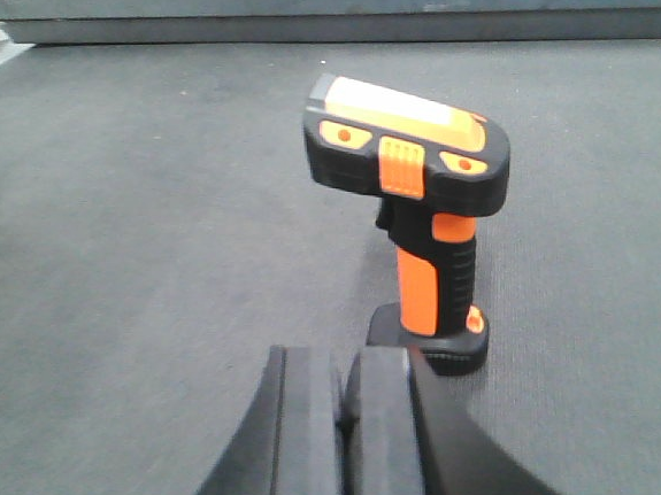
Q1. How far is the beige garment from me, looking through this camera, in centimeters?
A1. I don't see any beige garment in this image.

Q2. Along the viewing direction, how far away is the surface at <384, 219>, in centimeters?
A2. 31.6 cm

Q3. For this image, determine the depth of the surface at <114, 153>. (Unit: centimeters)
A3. 63.9 cm

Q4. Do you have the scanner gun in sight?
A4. yep

